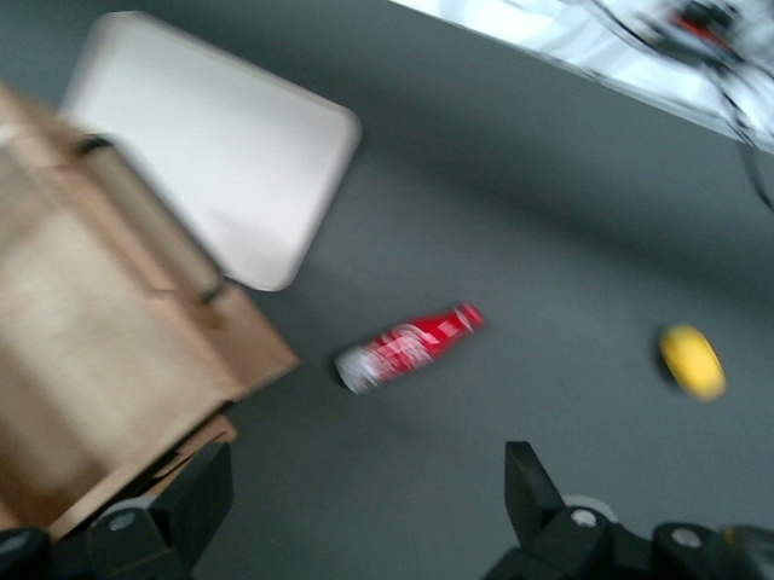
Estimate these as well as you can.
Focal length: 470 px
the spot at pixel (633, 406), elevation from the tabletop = 0 millimeters
